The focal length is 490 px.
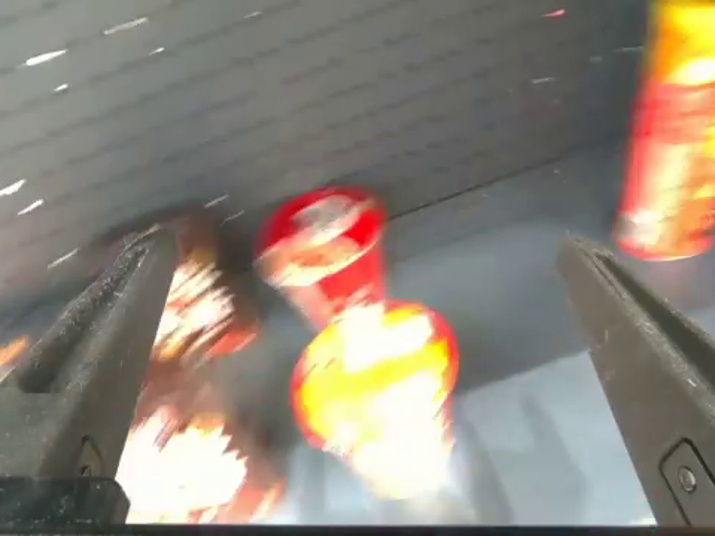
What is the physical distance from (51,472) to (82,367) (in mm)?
18

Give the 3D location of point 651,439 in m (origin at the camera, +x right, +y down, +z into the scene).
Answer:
(0.053, 0.031, 0.091)

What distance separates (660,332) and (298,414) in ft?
1.167

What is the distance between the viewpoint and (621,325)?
0.331 feet

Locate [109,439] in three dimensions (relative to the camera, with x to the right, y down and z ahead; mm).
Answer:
(-44, 30, 83)

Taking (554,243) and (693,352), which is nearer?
(693,352)

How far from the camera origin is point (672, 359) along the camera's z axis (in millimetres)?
88

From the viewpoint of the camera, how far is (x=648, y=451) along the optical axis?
0.092 m

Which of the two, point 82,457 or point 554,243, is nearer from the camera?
point 82,457

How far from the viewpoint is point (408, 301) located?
44.2 centimetres

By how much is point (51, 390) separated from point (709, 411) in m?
0.103

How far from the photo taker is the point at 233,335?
469 mm

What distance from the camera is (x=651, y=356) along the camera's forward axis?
0.299 ft

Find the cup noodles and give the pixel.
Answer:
(371, 389)

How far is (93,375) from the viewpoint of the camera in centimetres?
7.7

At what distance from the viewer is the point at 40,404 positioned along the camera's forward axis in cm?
7.0

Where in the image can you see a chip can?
(693,127)

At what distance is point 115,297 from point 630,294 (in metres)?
0.105

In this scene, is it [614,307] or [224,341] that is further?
[224,341]
